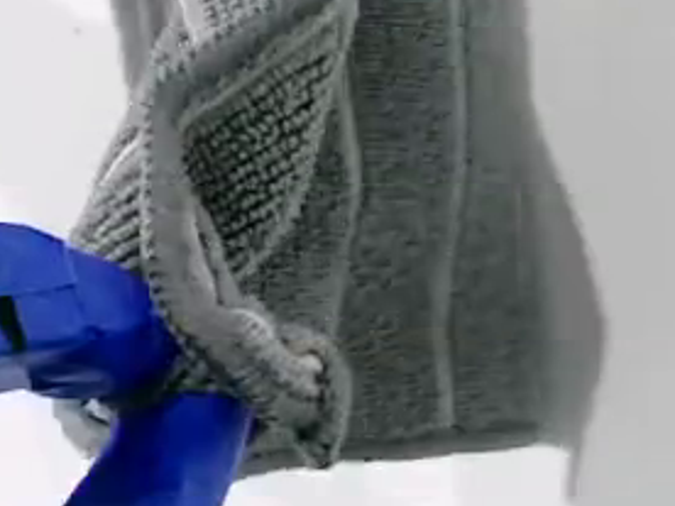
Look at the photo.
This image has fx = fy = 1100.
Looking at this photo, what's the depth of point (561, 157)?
That's 20.8 centimetres.
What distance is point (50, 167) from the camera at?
Its depth is about 36.8 centimetres.
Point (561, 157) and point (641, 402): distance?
The distance is about 4.8 centimetres.
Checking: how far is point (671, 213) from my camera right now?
19.7 centimetres from the camera.
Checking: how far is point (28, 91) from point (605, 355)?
roughly 23.9 centimetres
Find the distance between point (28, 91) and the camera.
Maybe 37.4 centimetres.
